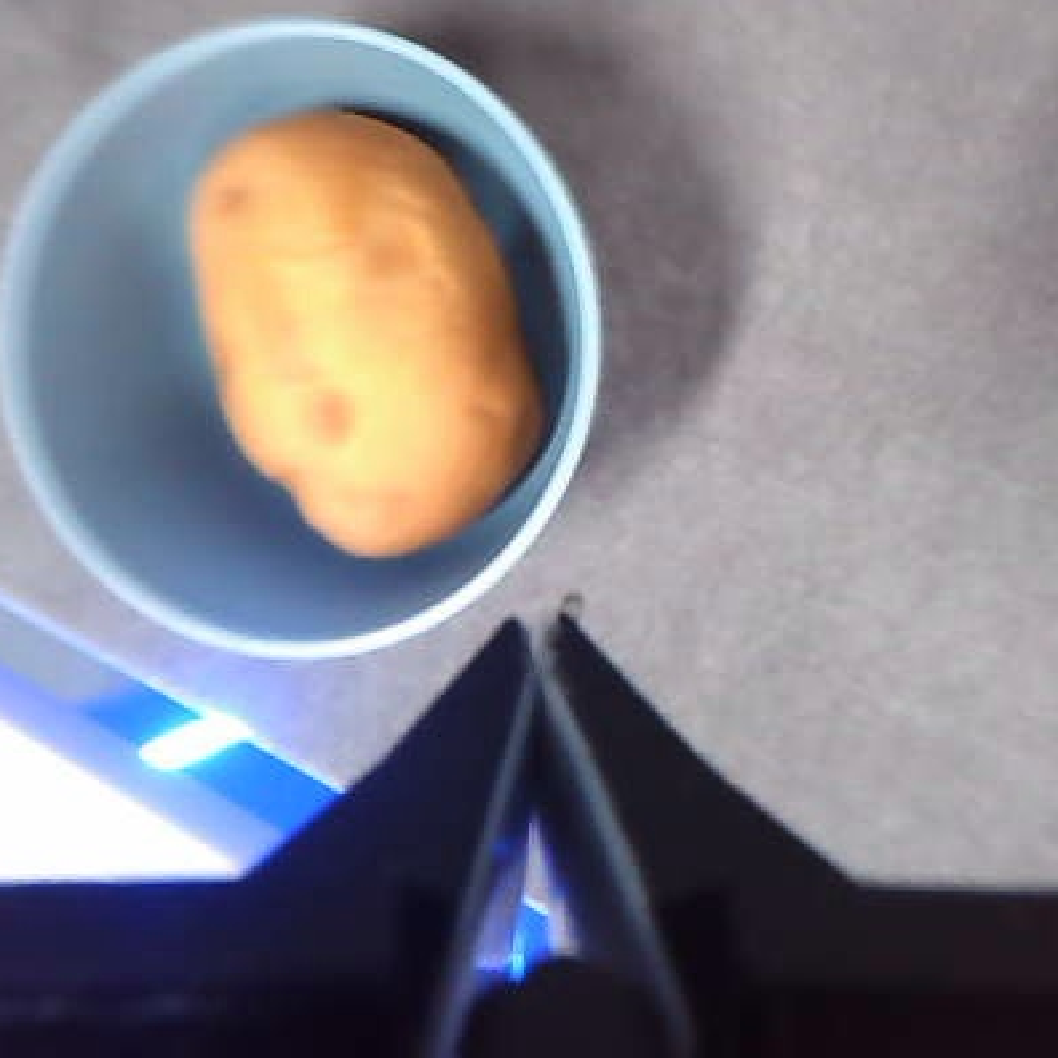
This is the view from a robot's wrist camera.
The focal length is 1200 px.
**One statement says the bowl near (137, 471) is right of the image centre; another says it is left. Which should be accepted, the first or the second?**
The second

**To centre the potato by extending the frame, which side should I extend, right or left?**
Left

